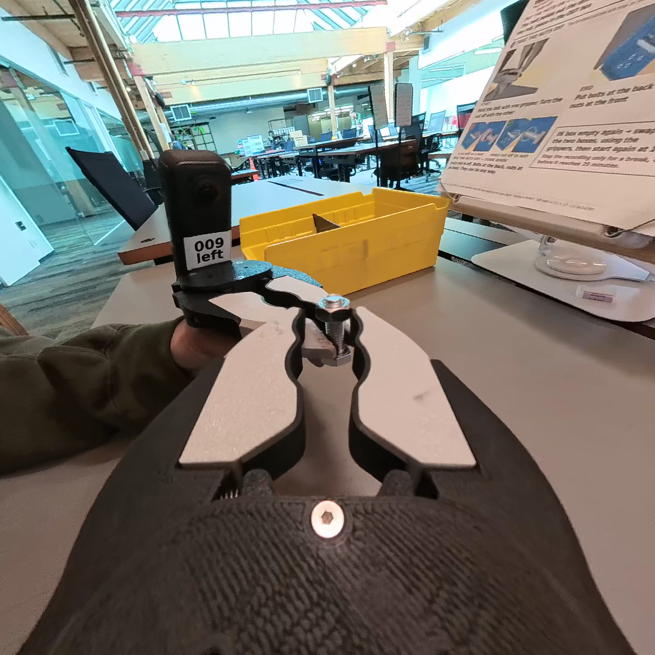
| straight-line distance the nut at pixel (332, 307) to the yellow bin at pixel (340, 244) | 0.248 m |
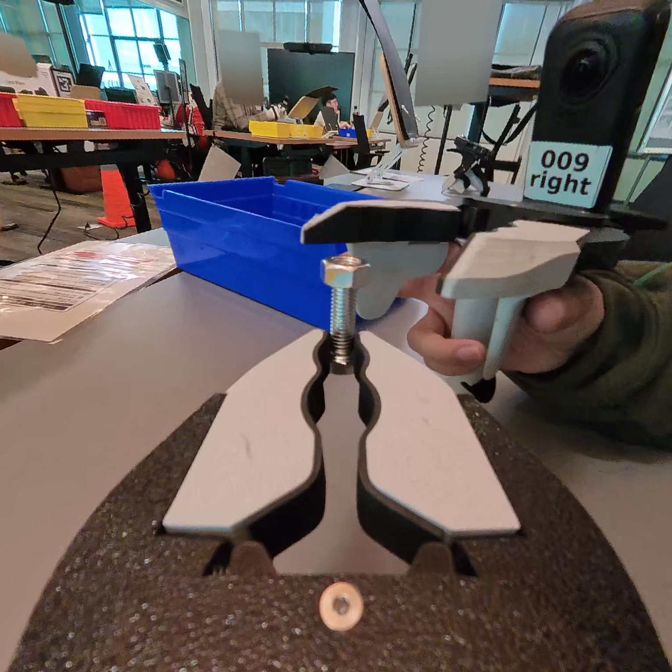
| straight-line distance pixel (331, 558) to the printed sheet at pixel (47, 281) | 0.464 m |
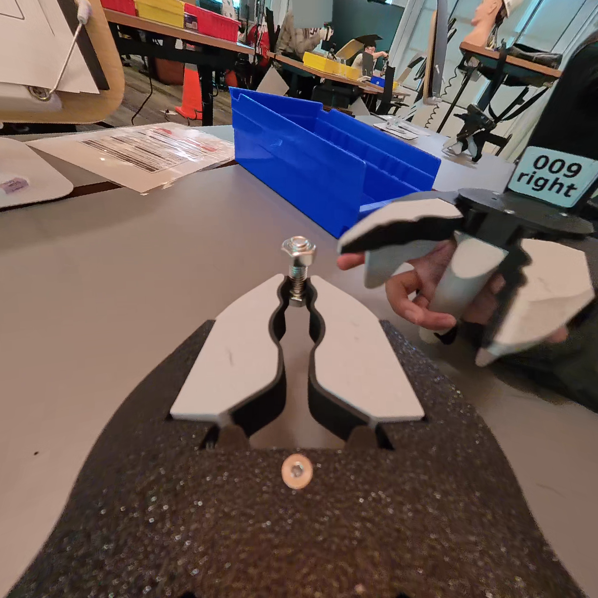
| straight-line distance the blue bin at pixel (323, 161) to the bolt at pixel (298, 259) | 0.240 m |
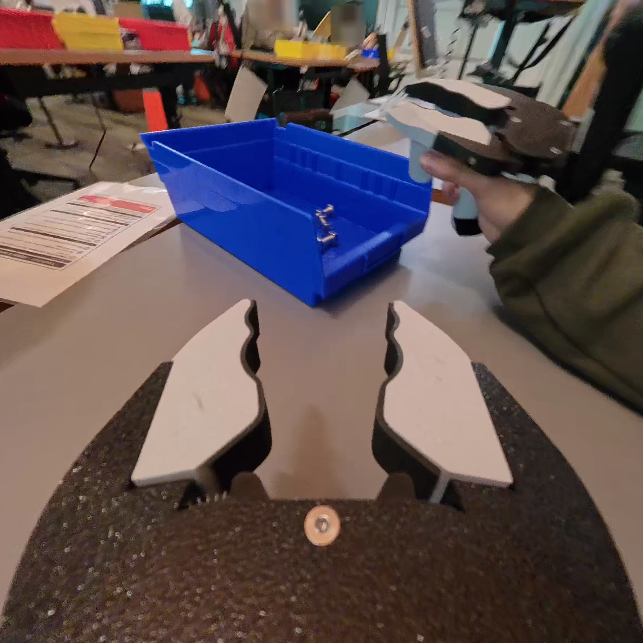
| straight-line distance the bin at pixel (263, 212) to pixel (78, 382) | 0.200 m |
